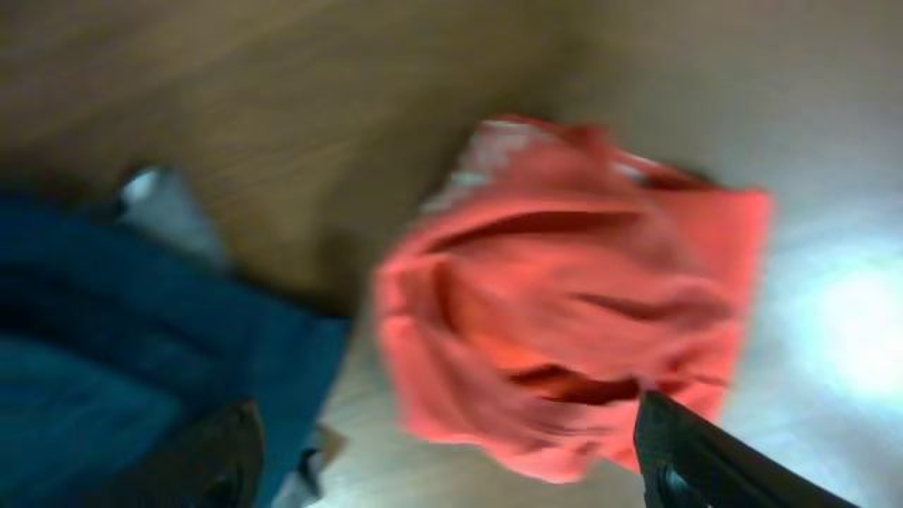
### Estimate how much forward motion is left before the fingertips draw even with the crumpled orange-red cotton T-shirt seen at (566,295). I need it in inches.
approx. 5.0 in

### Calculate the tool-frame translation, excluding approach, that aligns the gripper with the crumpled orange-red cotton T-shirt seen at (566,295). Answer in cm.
right by 5.8 cm, then down by 4.8 cm

